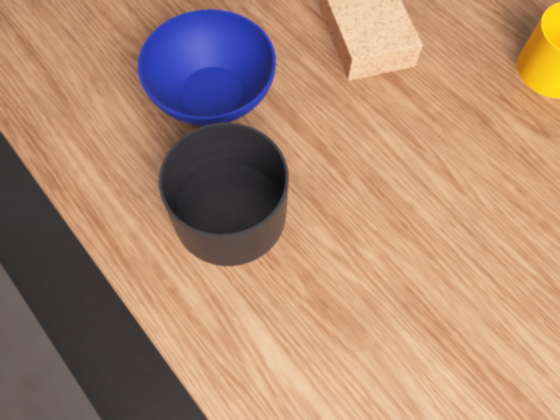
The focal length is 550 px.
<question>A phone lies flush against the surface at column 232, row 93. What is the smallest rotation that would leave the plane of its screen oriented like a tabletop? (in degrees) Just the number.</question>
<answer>0</answer>
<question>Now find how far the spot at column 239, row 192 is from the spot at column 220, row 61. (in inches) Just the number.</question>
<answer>8.2</answer>
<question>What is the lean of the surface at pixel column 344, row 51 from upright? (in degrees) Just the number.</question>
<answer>2</answer>
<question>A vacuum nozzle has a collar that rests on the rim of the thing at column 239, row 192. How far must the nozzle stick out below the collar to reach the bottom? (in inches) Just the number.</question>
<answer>3.7</answer>
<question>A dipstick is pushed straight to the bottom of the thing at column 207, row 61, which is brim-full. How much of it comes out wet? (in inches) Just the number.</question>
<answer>2.5</answer>
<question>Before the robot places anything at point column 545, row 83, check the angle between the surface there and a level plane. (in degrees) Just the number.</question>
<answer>90</answer>
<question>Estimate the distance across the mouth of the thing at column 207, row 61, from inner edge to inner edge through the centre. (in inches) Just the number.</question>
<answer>6.8</answer>
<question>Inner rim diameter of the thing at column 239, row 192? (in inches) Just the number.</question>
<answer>5.5</answer>
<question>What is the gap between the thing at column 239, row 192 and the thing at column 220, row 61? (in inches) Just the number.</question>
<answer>1.0</answer>
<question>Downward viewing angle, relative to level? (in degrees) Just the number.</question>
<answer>65</answer>
